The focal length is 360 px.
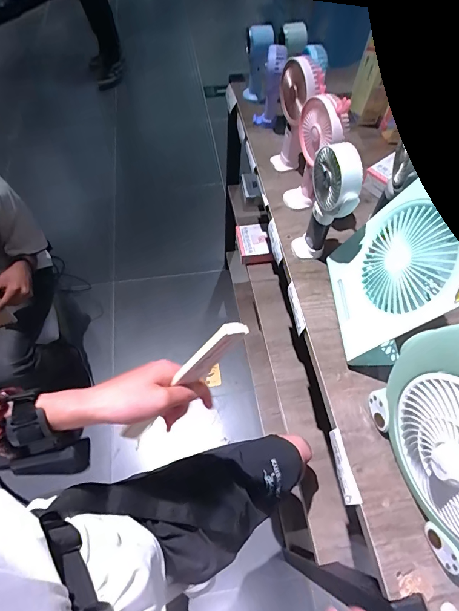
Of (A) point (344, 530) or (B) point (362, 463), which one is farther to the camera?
(A) point (344, 530)

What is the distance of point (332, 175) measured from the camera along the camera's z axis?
527 millimetres

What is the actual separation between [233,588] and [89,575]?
1.01 metres

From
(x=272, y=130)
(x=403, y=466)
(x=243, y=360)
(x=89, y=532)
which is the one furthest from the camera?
(x=243, y=360)

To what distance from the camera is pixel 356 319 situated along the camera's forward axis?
55.9 centimetres

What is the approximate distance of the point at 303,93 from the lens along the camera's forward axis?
661 millimetres

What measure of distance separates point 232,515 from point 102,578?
0.714 feet

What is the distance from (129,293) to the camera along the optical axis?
163.8 cm

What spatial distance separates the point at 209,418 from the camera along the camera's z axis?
1.35m

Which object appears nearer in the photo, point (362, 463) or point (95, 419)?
point (95, 419)

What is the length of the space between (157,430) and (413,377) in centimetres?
109.9

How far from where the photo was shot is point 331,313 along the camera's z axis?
24.10 inches

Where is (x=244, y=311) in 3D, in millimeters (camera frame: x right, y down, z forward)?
(65, 24, 1494)

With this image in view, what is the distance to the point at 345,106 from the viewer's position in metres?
0.56

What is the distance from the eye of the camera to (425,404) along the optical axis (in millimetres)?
424

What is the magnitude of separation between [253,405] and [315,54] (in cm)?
106.3

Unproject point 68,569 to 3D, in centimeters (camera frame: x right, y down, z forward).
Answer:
(-13.7, 22.4, 30.2)

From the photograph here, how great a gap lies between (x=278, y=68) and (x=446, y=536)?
2.862 ft

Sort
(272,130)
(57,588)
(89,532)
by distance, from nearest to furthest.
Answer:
(57,588) < (89,532) < (272,130)

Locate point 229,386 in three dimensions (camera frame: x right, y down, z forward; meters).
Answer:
(-0.001, 0.317, 1.401)

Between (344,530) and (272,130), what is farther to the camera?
(272,130)

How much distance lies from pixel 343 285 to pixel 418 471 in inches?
11.36

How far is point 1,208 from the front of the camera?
0.97 m
